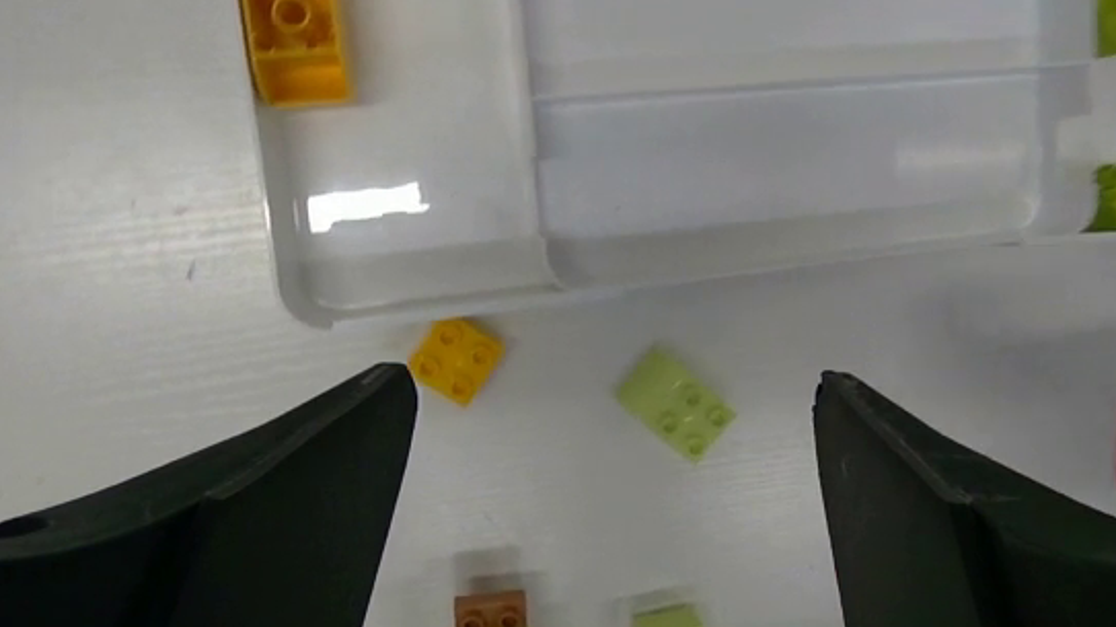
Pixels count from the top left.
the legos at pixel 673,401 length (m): 0.052
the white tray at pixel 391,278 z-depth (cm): 35.1
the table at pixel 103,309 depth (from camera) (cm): 32.9
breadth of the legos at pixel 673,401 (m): 0.033
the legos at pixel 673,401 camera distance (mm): 368
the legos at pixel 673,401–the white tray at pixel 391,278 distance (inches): 5.4
